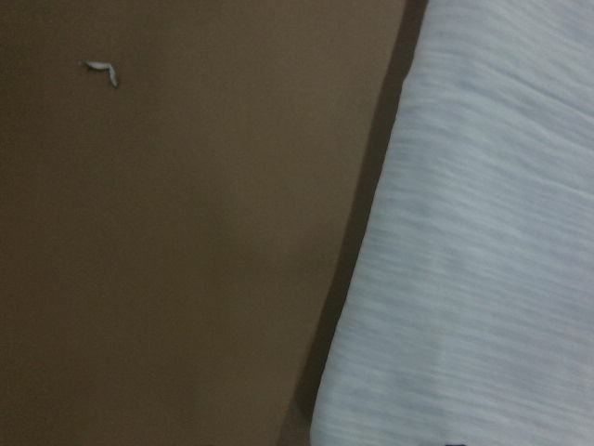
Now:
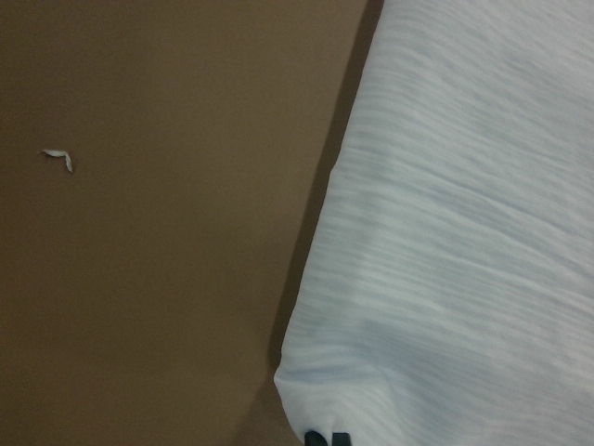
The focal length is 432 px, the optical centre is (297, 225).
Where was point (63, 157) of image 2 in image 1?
[107, 70]
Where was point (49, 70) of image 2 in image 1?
out of view
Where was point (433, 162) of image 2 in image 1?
[521, 68]
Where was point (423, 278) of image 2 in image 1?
[509, 200]
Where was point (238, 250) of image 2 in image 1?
[302, 171]
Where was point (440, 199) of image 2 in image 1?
[528, 111]
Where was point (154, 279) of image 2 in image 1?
[211, 203]
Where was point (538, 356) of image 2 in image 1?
out of view
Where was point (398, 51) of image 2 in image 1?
out of view
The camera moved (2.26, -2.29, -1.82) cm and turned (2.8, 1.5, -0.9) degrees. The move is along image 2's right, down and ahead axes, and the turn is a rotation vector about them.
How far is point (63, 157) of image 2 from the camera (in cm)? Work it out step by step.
In image 1: (107, 70)
Lens distortion: small
With the camera's turn undone = (107, 70) rotated by (-2.8, -1.5, 0.9) degrees = (99, 89)
Disparity in y = 89 - 157 = -68 px
Pixels from centre = 89 - 225 = -136 px
Depth = (focal length * move down - pixels from centre * move ahead) / disparity = (432 * (-2.29) - (-136) * (-1.82)) / (-68) = (-989.28 - 247.52) / (-68) = -1236.8 / (-68) = 18.2 cm
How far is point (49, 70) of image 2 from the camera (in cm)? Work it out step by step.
In image 1: out of view, so can't triangulate
Depth by eye ~ 17.3 cm
